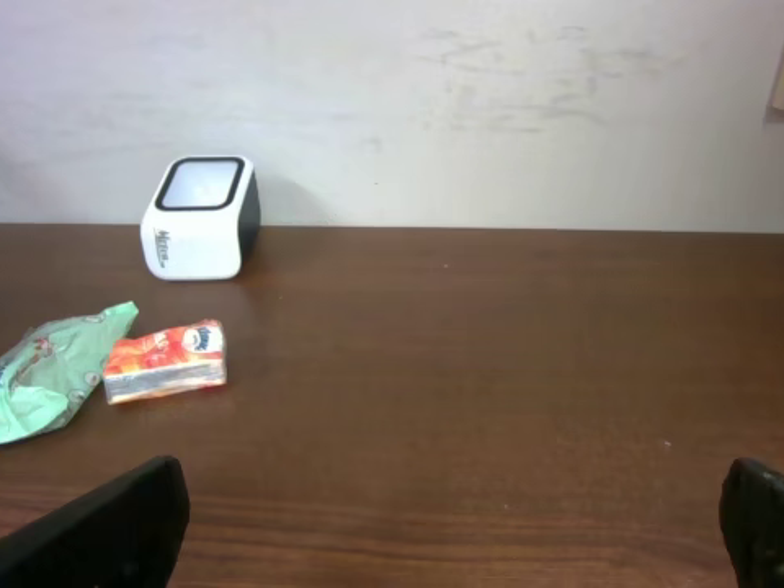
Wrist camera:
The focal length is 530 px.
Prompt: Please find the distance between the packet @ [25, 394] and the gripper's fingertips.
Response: about 349mm

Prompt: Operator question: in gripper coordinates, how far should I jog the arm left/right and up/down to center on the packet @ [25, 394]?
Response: left by 263mm and down by 121mm

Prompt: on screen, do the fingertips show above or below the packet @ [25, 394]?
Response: below

